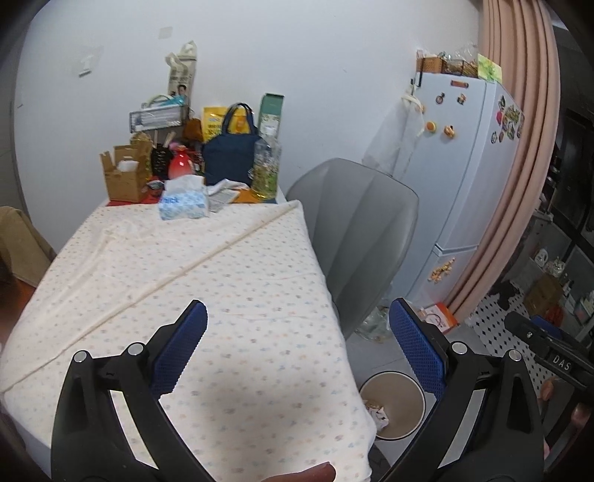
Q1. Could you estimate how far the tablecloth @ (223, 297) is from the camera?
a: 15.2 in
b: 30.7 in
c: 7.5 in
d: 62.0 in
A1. a

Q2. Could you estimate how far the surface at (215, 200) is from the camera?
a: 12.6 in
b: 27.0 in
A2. b

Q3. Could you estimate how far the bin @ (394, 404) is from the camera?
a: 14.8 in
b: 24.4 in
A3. b

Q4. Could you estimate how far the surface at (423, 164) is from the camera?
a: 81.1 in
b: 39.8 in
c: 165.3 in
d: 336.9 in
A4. b

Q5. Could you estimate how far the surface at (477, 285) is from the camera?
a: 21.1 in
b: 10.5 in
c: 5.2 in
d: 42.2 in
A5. d

